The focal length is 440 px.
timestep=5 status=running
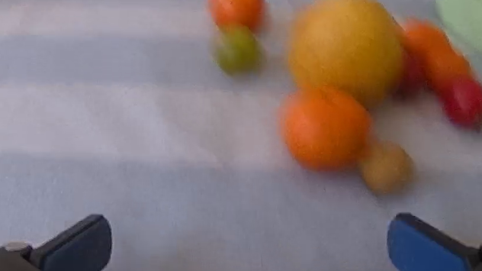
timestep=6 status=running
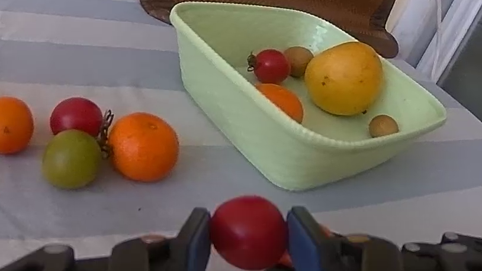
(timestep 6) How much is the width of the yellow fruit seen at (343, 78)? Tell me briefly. I'd estimate 2.4 inches.
